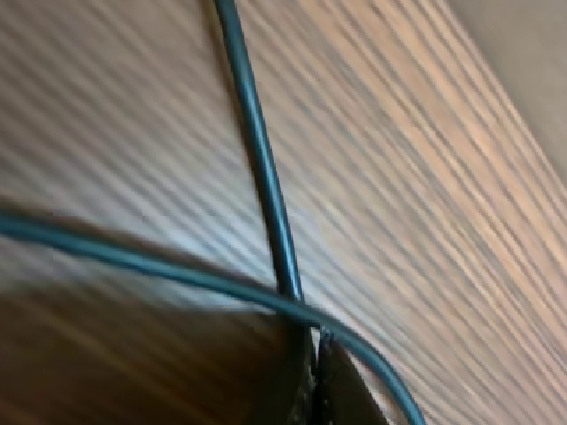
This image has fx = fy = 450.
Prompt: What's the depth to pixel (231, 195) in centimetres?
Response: Approx. 9.9 cm

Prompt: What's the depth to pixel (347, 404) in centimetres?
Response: Approx. 6.5 cm

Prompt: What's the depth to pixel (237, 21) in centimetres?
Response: Approx. 9.5 cm

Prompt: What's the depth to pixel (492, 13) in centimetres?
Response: Approx. 12.3 cm

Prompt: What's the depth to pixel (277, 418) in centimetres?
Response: Approx. 6.2 cm

